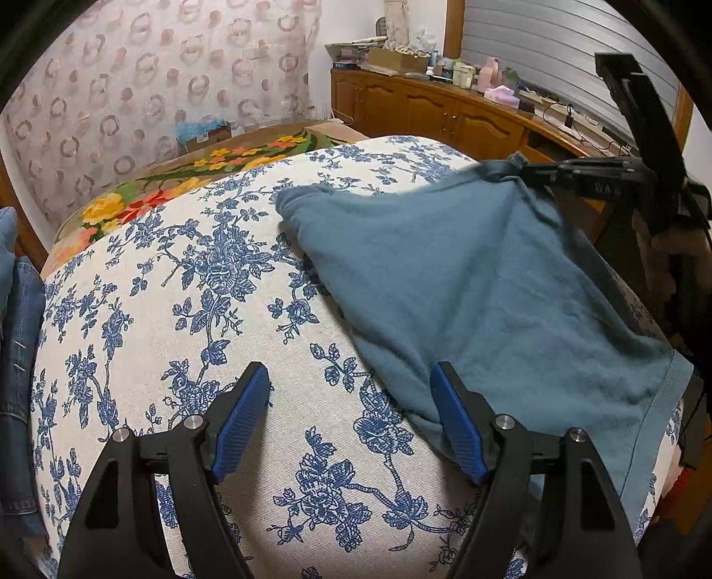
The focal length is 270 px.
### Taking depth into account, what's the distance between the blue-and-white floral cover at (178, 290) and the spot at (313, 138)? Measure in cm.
115.9

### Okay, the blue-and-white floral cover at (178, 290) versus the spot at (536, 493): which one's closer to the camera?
spot at (536, 493)

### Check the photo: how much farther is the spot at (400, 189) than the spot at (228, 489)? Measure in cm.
15.1

